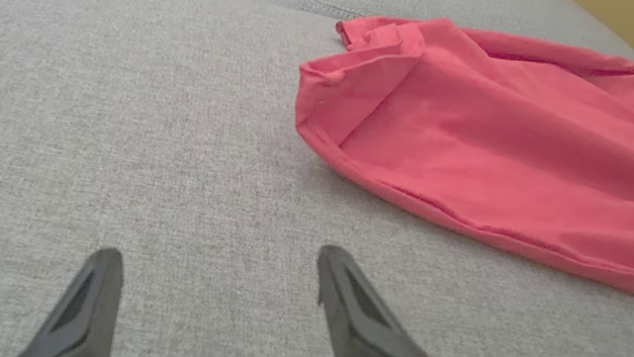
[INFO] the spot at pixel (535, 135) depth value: 257 millimeters.
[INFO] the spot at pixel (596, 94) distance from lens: 344 millimeters.
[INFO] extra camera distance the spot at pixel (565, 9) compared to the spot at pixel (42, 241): 657 millimeters.
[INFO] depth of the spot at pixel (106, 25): 254 millimeters.
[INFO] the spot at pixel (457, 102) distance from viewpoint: 256 millimeters.
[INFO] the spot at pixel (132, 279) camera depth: 139 millimeters.
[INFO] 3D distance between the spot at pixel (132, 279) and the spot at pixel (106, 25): 170 millimeters.
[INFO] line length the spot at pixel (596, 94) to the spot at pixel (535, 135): 115 millimeters.
